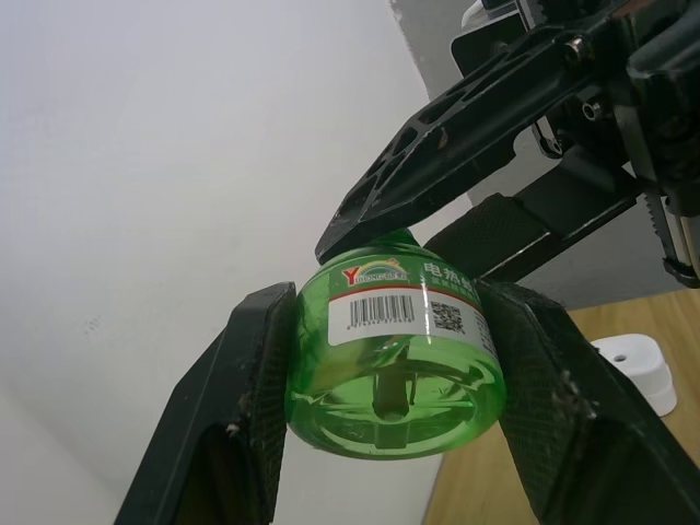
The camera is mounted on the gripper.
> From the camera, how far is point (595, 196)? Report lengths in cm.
10.8 cm
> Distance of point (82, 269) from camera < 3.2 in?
No
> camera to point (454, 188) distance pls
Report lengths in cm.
9.0 cm
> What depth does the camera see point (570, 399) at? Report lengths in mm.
61 mm
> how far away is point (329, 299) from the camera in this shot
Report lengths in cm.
7.9 cm
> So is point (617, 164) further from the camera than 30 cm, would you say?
No
